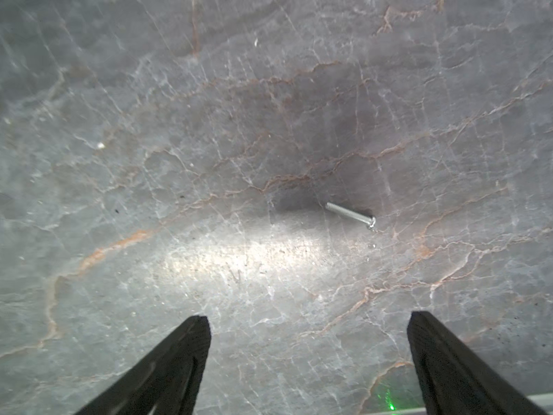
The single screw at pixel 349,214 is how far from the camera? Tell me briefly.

Looks like 15.0 cm.

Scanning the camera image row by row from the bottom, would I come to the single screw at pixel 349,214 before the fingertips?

No.

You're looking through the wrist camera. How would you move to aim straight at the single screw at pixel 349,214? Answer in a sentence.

It needs 2.5 cm right and 1.4 cm up.

